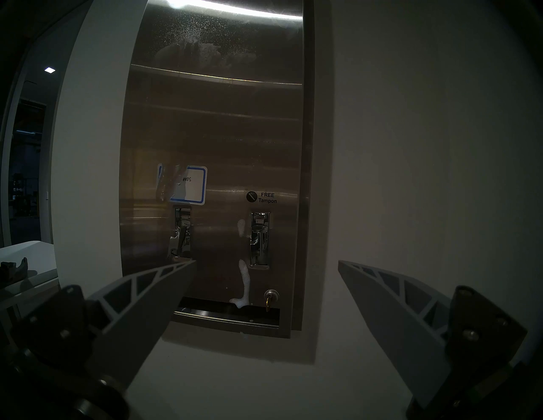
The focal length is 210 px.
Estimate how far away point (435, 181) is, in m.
0.324
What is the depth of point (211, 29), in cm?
29.0
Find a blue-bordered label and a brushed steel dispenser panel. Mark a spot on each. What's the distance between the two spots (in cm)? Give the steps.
Blue-bordered label: pixel (187, 184), depth ~ 31.3 cm
Brushed steel dispenser panel: pixel (220, 132), depth ~ 30.1 cm
Difference across the image ~ 9.3 cm
Depth difference = 31.3 - 30.1 = 1.2 cm
Straight-line distance = sqrt(difference across the image**2 + depth difference**2) = sqrt(9.3**2 + 1.2**2) = 9.4 cm
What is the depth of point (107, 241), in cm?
39.7
